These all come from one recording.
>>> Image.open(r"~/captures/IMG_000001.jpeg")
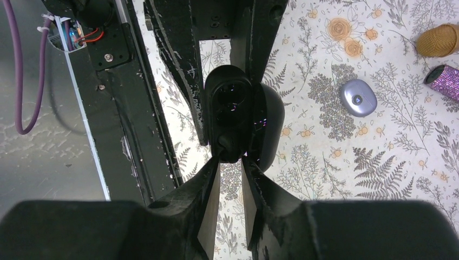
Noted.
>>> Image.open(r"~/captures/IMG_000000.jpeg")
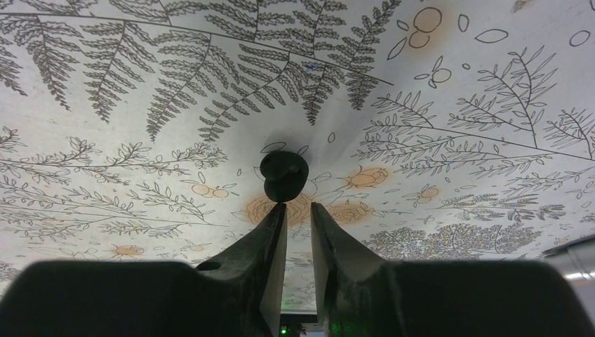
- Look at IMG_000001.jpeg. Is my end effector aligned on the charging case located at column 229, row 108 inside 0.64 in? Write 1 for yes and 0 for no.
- 0
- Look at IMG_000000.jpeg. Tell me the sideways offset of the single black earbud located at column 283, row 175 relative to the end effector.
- 0.3 in left to line up with the single black earbud located at column 283, row 175.
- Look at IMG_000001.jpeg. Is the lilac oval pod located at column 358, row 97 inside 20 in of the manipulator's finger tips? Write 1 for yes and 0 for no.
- 1
